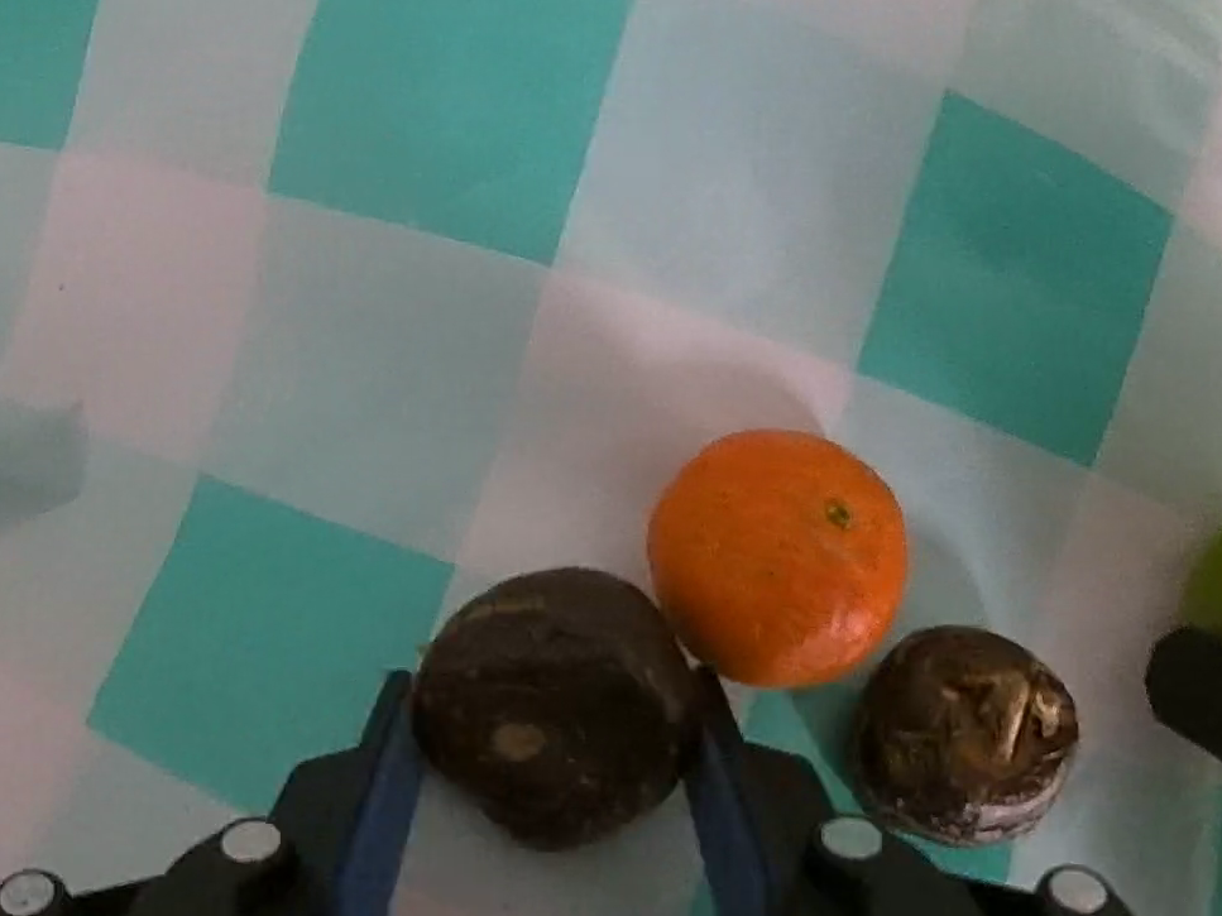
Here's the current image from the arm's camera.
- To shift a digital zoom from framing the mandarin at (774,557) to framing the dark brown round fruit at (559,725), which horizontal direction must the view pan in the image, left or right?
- left
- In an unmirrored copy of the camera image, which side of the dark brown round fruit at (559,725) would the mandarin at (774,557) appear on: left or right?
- right
